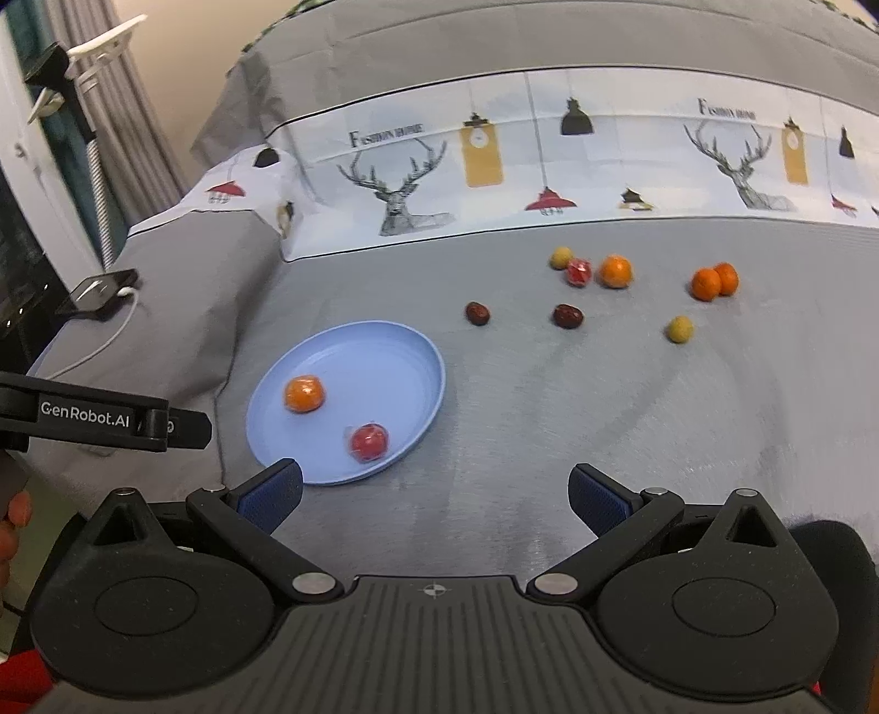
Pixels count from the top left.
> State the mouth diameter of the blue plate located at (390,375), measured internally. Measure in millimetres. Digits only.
184
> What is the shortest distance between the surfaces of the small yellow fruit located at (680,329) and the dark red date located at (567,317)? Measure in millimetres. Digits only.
86
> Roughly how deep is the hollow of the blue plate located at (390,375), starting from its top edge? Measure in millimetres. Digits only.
20
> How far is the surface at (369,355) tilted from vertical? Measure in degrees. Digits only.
85
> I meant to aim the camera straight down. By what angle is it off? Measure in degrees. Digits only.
47
